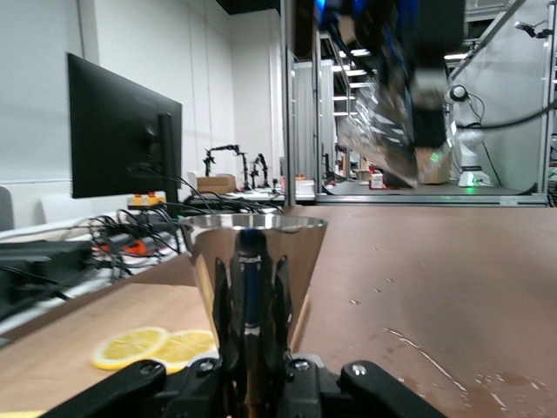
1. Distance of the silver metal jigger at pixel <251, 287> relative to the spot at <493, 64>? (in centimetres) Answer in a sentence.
The real-world distance between the spot at <493, 64> and the silver metal jigger at pixel <251, 287> is approximately 298.0 cm.
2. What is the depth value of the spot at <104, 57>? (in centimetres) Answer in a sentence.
In camera coordinates, the spot at <104, 57> has a depth of 272.3 cm.
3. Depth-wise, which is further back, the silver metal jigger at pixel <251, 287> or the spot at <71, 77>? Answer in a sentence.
As for the silver metal jigger at pixel <251, 287> and the spot at <71, 77>, the farther away is the spot at <71, 77>.
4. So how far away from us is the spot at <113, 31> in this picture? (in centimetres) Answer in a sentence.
From where the picture was taken, the spot at <113, 31> is about 281.9 cm away.
